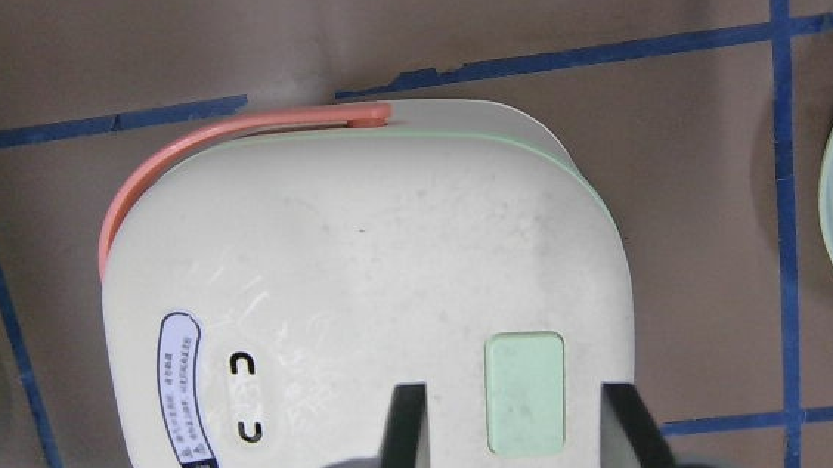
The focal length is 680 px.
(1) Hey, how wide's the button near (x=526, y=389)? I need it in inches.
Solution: The button near (x=526, y=389): about 1.0 inches.
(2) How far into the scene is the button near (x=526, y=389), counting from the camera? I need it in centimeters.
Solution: It's 22.3 centimeters away.
